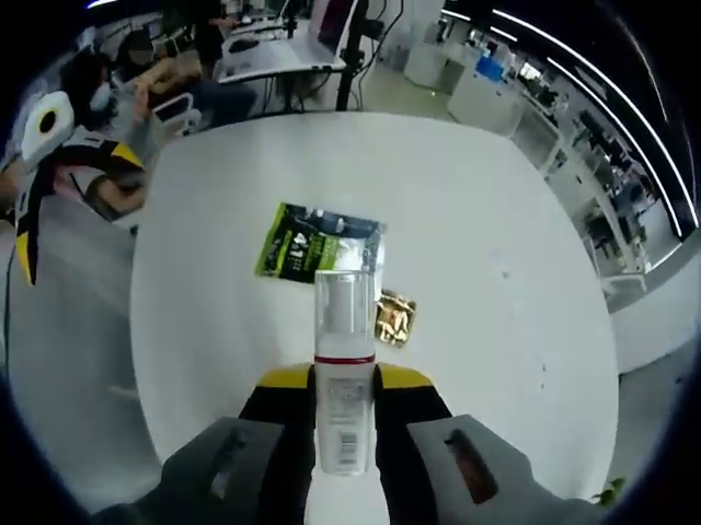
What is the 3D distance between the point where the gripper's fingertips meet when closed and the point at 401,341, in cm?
15.6

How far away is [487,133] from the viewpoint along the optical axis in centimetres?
63.8

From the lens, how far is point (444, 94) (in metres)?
2.556

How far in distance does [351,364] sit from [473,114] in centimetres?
278.7

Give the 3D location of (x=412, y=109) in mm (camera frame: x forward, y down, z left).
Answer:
(2072, -1696, -726)

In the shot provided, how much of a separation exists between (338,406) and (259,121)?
54.5 cm

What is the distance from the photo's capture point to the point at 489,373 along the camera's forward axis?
10.41 inches

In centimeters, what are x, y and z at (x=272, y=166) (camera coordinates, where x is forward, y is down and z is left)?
(36.3, -16.8, 12.8)

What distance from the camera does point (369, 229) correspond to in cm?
33.0

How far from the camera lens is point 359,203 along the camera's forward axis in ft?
1.163

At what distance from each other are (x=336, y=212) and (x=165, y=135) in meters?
1.114

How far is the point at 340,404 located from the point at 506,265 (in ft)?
1.329

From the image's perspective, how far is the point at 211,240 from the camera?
28.6cm

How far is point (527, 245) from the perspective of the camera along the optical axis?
0.400 m

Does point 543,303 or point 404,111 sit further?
point 404,111

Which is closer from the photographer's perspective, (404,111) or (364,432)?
(364,432)

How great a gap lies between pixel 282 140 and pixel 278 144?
1.7 centimetres

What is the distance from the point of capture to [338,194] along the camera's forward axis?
14.02 inches

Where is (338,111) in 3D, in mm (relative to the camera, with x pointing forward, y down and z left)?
(613, -479, 23)

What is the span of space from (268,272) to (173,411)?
0.226 m

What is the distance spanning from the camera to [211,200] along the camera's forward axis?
314 mm

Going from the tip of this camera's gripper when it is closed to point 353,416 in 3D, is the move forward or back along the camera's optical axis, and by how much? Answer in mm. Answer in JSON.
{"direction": "back", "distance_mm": 32}

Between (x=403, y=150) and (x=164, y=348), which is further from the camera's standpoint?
(x=403, y=150)

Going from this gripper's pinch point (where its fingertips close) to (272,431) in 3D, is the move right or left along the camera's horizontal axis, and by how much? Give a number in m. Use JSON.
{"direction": "left", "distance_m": 0.033}

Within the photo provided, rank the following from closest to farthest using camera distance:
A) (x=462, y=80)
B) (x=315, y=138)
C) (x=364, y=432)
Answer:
(x=364, y=432)
(x=315, y=138)
(x=462, y=80)

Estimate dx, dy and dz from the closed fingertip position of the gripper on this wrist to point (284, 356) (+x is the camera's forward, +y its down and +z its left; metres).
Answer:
(0.112, 0.048, 0.081)

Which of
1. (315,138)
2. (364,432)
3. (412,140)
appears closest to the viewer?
(364,432)
